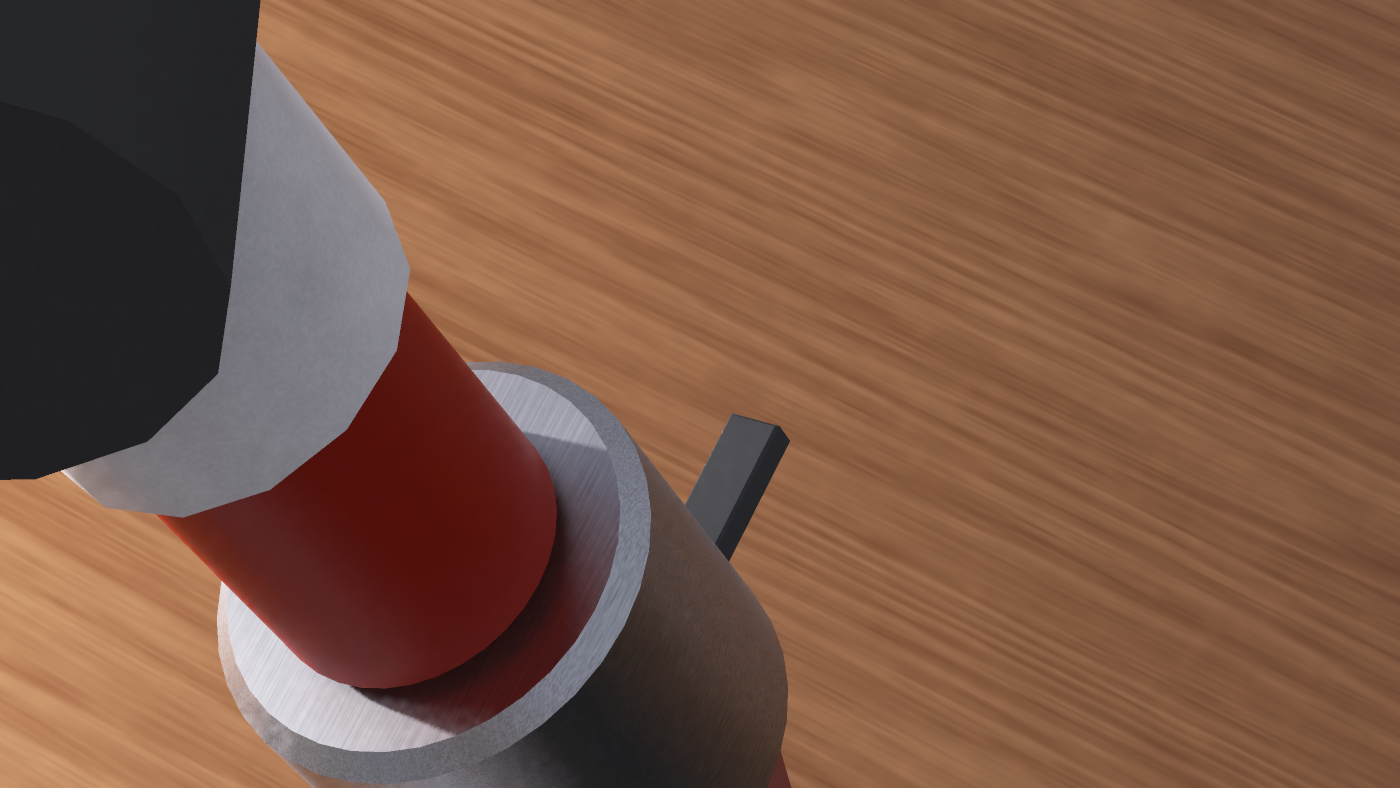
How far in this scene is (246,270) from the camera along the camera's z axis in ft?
1.679

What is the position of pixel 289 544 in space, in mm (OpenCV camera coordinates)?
(-56, 20, 556)

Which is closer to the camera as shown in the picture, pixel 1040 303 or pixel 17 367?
pixel 17 367

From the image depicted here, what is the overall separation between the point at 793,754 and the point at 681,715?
331 mm

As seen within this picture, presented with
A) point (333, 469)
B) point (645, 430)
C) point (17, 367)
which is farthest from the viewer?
point (645, 430)

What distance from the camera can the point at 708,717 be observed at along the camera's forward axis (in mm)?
614

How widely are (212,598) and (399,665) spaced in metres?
0.391

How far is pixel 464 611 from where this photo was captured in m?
0.580

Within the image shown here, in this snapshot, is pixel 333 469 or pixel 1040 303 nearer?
pixel 333 469

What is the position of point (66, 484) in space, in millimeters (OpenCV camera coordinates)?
(-153, 22, 991)

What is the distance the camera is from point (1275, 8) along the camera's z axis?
1.074m

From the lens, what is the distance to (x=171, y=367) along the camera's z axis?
0.485m

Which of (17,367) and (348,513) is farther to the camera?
(348,513)

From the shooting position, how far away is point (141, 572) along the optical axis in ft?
3.195

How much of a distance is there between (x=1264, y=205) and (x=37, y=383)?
1.936ft

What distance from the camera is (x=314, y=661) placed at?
0.591 meters

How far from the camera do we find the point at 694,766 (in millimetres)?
615

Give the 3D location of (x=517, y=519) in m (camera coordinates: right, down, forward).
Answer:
(-0.026, 0.018, 0.583)

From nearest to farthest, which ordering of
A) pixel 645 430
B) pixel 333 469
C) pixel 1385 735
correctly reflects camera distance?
1. pixel 333 469
2. pixel 1385 735
3. pixel 645 430

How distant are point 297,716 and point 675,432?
402 mm

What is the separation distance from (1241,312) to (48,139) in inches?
23.44

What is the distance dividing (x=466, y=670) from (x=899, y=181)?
46.8cm

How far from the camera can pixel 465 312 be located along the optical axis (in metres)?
1.020
